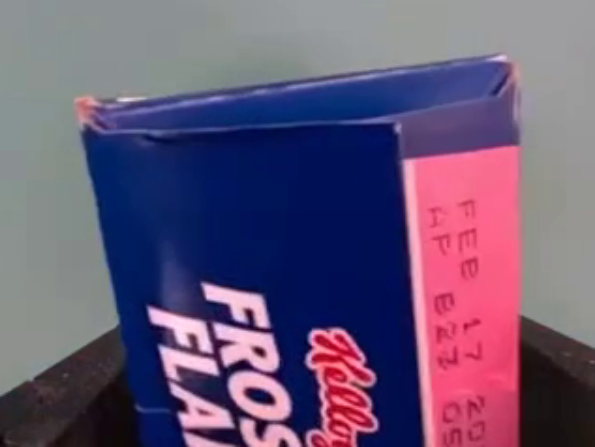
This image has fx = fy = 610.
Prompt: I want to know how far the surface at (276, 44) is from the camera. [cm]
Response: That's 16.8 centimeters.

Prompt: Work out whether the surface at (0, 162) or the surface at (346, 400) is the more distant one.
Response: The surface at (0, 162) is the more distant one.

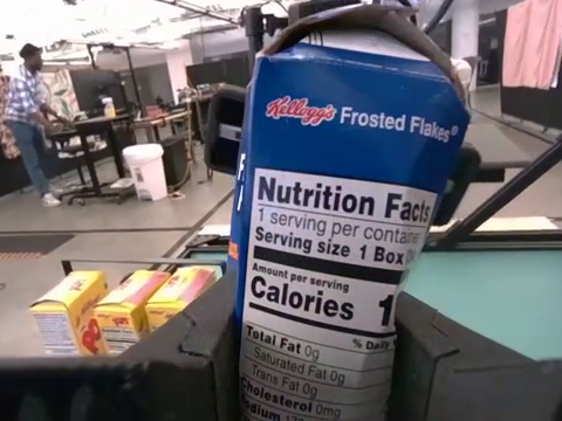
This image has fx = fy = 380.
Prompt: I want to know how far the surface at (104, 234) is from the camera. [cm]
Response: That's 345.2 centimeters.

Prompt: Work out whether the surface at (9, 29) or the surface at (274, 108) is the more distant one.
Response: The surface at (9, 29) is the more distant one.

